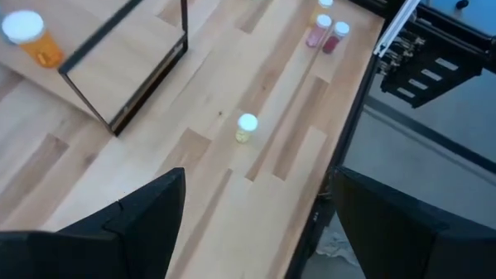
Measured against the claw, the white cap at (24, 26) lies left.
With respect to the gripper tips, the lateral displacement of the small pink bottle at (324, 21) is 148 mm to the right.
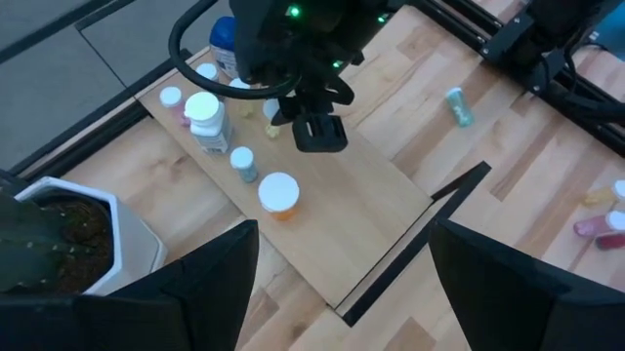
Measured against the claw, the white cap at (278, 189) lies left.
With respect to the gripper tips, the lateral displacement of the small pink bottle at (172, 101) is 191 mm to the left.
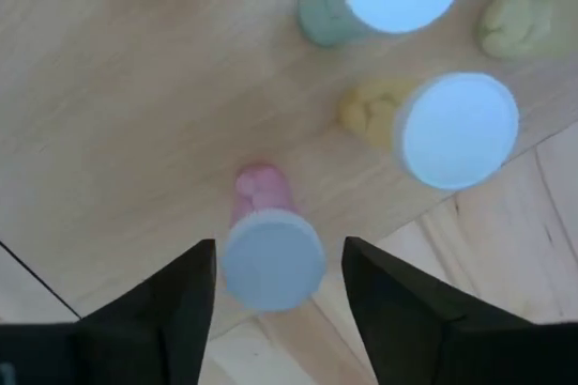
Measured against the claw, the wide white cap at (456, 126) lies right.
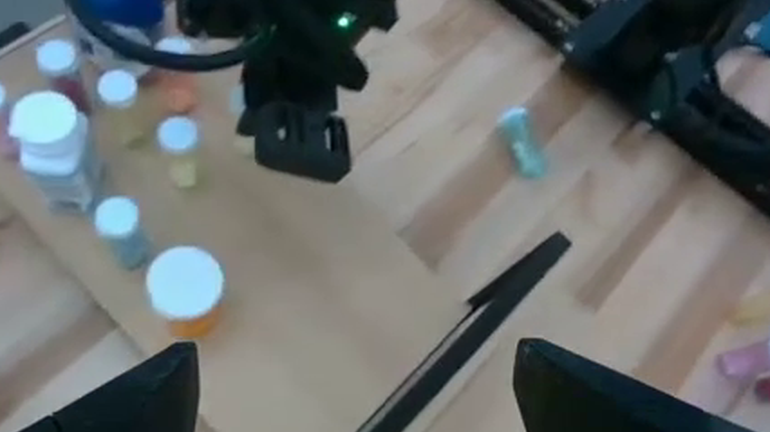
Measured against the claw, the white cap at (183, 277) lies left.
